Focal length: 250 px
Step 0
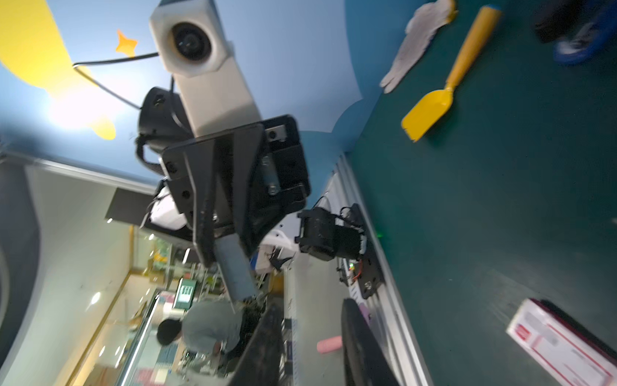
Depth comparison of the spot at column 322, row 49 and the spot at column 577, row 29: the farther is the spot at column 322, row 49.
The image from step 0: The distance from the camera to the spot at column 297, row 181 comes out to 17.9 cm.
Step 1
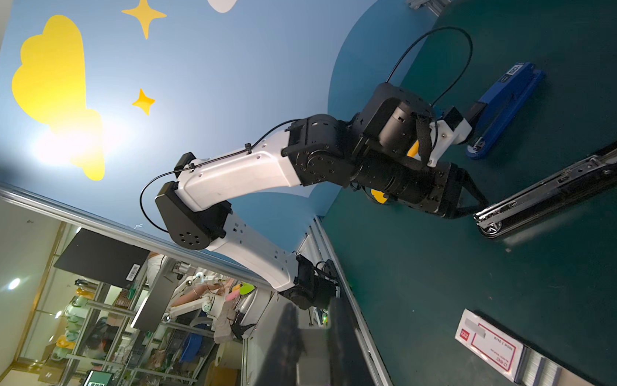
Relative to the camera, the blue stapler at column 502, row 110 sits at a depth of 39.5 cm.
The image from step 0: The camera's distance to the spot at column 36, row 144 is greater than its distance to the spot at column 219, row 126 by 53.1 cm.
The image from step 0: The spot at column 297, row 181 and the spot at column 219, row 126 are 6.3 cm apart.
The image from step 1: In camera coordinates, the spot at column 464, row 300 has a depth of 36.3 cm.
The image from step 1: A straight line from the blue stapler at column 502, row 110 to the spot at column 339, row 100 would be 45.3 cm long.
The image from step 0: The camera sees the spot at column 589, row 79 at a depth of 23.2 cm.
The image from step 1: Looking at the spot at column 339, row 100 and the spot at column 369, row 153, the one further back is the spot at column 339, row 100.
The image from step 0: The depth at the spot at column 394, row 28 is 58.3 cm.
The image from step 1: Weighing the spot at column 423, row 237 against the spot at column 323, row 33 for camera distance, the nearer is the spot at column 423, row 237.
